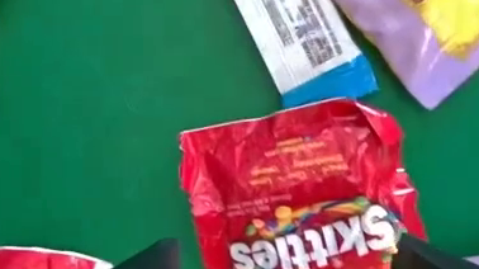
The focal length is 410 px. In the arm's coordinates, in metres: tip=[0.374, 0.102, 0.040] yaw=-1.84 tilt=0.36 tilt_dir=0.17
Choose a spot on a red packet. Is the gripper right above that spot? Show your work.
Red packet: pixel (297, 182)
Where the gripper would land: (298, 237)
Error right in the picture ≈ -0.001 m
Error up in the picture ≈ 0.018 m
Picture right, in the arm's axes = (cos(yaw), sin(yaw)) = (cos(-1.84), sin(-1.84)) = (-0.266, -0.964)
Picture up, in the arm's axes = (-sin(yaw), cos(yaw)) = (0.964, -0.266)
Move = error right * picture right + error up * picture up = -0.001 * (-0.266, -0.964) + 0.018 * (0.964, -0.266) = (0.018, -0.004) m
Goal = tip + move = (0.374, 0.102) + (0.018, -0.004) = (0.392, 0.098) m
Distance to move = sqrt(0.018^2 + (-0.004)^2) = 0.018 m
Lined up (within 0.02 m)? 0.018 < 0.02, so yes
